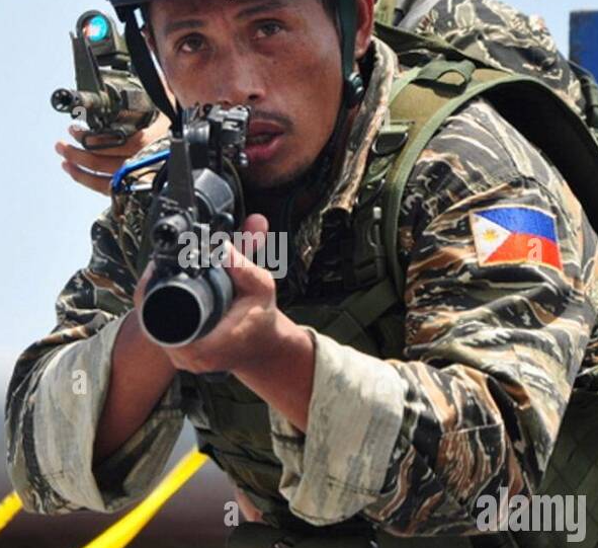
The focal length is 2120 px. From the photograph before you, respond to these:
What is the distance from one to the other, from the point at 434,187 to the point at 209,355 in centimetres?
61

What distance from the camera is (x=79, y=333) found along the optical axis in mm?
3466

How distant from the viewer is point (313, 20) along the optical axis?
10.9 feet

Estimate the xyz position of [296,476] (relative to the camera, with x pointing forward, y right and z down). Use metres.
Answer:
(2.88, 0.00, 0.28)

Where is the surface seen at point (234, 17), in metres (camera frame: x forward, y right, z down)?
(3.24, -0.10, -0.39)

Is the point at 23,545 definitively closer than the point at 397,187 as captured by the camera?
No

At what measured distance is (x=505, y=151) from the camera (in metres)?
3.19

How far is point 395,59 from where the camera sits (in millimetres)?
3554

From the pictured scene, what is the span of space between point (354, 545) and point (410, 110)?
694 mm

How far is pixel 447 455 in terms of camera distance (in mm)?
2817

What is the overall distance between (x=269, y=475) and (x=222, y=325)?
78cm

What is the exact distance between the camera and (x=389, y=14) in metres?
4.11

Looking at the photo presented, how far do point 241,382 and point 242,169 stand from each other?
13.1 inches

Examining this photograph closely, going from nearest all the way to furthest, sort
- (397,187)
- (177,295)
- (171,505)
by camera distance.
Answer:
(177,295)
(397,187)
(171,505)

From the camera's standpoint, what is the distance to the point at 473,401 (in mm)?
2839

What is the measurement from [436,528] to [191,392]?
581 millimetres

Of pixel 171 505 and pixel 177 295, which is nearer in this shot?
pixel 177 295

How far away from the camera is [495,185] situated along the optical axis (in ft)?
10.2

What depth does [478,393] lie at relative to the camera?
2849 mm

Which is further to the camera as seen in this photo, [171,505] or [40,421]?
[171,505]

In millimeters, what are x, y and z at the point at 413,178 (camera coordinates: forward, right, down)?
(3179, 171, -142)

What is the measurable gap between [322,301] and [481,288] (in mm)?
349

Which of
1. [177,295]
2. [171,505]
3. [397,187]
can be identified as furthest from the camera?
[171,505]
